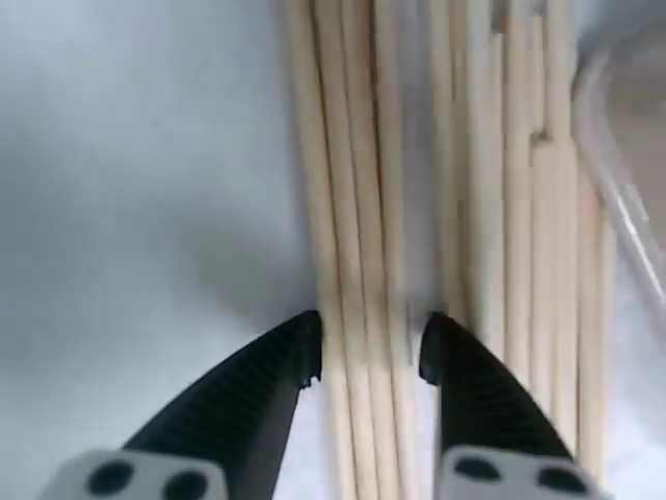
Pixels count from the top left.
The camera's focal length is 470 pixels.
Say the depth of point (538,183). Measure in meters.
0.122
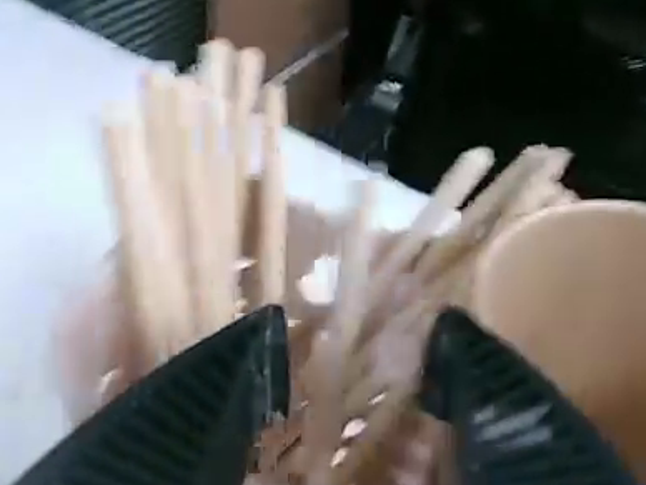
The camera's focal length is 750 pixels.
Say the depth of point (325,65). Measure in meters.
1.559
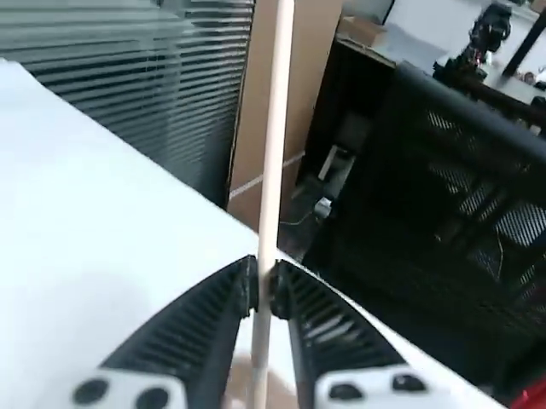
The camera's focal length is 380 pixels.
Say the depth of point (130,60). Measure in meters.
0.784
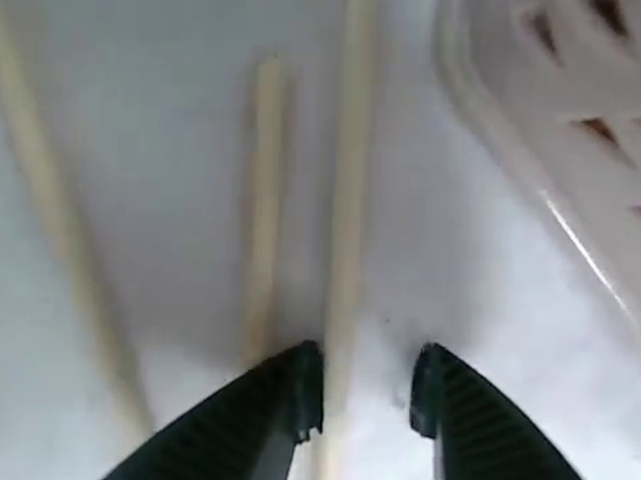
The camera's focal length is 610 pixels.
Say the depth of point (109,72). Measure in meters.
0.111
